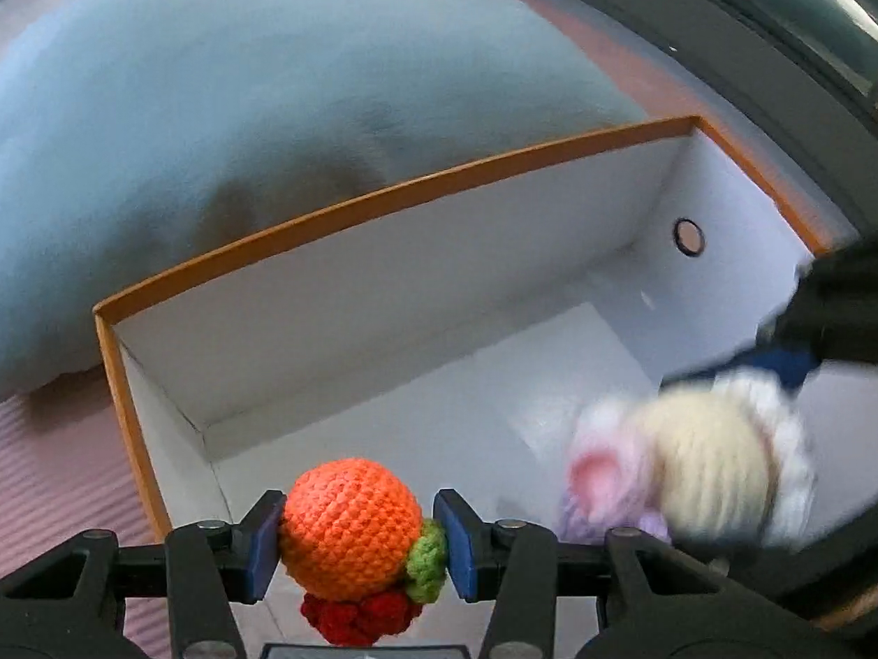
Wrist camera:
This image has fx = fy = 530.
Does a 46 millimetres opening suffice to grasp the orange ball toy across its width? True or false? True
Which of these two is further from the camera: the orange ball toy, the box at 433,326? box
